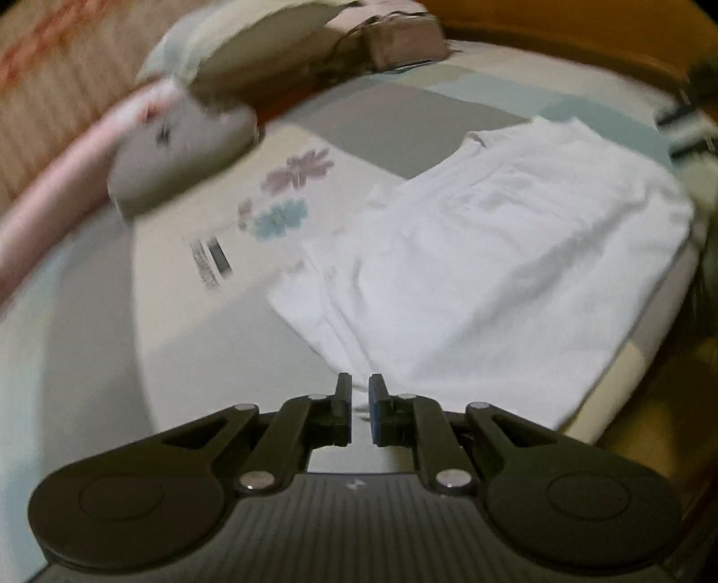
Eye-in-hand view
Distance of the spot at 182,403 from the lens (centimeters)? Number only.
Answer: 22.9
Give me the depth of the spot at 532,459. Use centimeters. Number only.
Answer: 6.1
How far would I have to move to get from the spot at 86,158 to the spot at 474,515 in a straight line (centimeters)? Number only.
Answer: 88.5
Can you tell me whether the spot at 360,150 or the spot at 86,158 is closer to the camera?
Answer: spot at 360,150
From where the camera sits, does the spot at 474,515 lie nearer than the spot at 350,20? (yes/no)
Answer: yes
